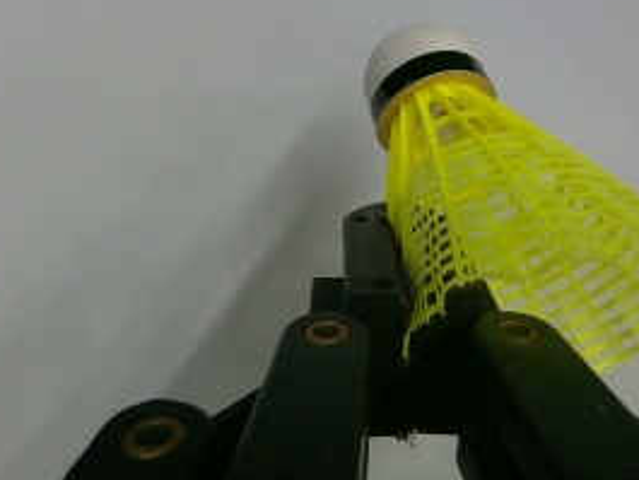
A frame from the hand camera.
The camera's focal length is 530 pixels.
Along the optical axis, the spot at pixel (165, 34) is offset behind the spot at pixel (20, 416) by 0.04 meters.
